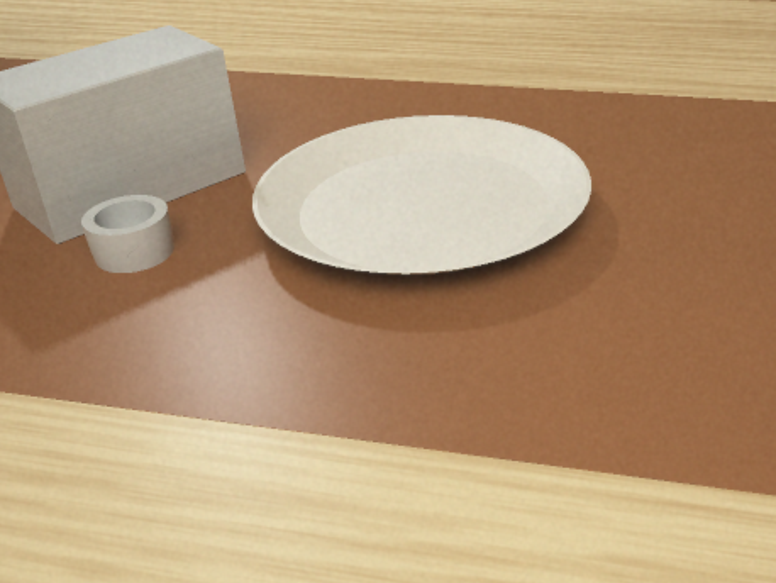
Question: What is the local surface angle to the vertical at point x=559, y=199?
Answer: ~57 degrees

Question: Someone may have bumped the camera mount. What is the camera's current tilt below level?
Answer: ~33 degrees

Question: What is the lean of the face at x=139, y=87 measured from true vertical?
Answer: ~0 degrees

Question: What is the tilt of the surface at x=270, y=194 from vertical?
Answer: ~57 degrees

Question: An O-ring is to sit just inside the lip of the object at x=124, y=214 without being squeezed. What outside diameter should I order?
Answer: ~2.3 cm

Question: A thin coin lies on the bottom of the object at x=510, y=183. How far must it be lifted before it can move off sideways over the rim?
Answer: ~1.0 cm

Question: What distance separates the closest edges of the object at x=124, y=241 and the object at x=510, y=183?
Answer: ~3.2 cm

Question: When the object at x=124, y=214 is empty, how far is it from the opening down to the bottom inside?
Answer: ~1.3 cm

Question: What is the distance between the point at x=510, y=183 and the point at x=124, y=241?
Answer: ~15.8 cm

